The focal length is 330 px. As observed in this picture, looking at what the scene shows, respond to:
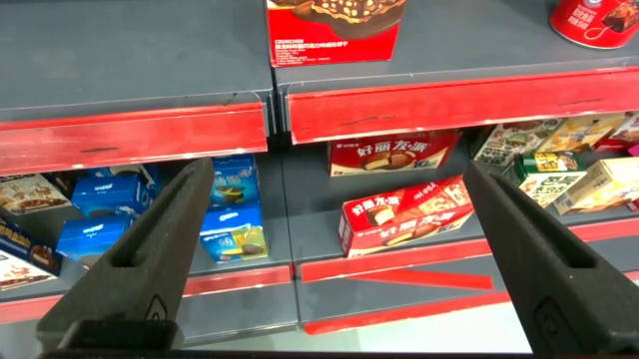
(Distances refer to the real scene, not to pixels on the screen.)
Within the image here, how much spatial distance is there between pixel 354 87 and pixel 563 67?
7.04 inches

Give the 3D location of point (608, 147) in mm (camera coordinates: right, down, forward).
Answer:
(601, -64, 664)

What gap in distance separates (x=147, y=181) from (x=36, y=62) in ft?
1.005

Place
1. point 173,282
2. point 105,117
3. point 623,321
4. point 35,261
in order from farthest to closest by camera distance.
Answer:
point 35,261, point 105,117, point 173,282, point 623,321

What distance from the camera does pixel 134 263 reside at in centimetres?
7.8

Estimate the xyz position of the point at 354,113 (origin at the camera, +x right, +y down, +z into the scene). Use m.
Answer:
(0.030, -0.053, 0.266)

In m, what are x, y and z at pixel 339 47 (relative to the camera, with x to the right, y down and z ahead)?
(0.017, -0.103, 0.256)

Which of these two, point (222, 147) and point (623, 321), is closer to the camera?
point (623, 321)

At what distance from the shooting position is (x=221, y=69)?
0.274 m

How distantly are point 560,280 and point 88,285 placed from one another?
104mm

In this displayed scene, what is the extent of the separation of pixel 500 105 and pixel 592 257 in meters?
0.235

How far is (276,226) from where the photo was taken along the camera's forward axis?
1.969 ft

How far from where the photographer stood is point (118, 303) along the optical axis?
0.066 meters

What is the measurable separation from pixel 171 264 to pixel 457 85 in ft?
0.844

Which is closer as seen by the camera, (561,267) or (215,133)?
(561,267)

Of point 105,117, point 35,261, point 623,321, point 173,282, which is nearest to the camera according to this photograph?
point 623,321

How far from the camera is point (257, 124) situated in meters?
0.261

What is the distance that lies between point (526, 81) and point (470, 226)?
397 millimetres

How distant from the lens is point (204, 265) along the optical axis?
0.543m

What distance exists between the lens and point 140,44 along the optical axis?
286 millimetres

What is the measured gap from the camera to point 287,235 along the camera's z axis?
0.592 metres

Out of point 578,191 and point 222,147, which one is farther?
point 578,191

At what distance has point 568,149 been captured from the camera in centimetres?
64.3
